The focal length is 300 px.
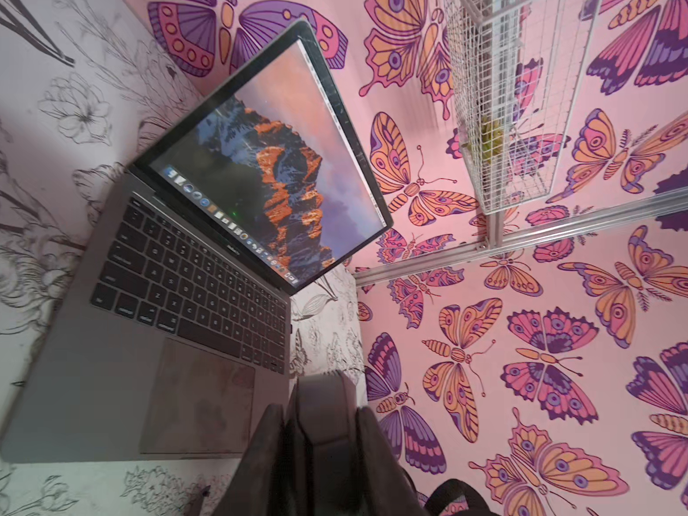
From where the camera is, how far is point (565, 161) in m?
0.64

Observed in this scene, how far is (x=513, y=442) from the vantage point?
26.53 inches

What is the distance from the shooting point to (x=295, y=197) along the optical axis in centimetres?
36.0

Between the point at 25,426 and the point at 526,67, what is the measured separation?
677mm

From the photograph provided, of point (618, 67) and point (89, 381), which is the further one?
point (618, 67)

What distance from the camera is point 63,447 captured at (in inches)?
6.95

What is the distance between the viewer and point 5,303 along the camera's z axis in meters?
0.17

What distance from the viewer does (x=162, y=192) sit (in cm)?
28.7

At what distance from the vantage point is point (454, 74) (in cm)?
46.8

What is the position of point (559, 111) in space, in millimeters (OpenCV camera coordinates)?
(374, -240, 553)

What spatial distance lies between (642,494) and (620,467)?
40 millimetres

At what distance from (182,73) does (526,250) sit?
0.86m

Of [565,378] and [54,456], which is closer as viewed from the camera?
[54,456]

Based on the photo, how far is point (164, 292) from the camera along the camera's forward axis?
0.27m

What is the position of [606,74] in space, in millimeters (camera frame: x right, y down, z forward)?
(412, -271, 504)

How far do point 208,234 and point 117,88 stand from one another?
16.1cm

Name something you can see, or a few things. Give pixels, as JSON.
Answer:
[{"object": "black wireless mouse", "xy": [324, 390]}]
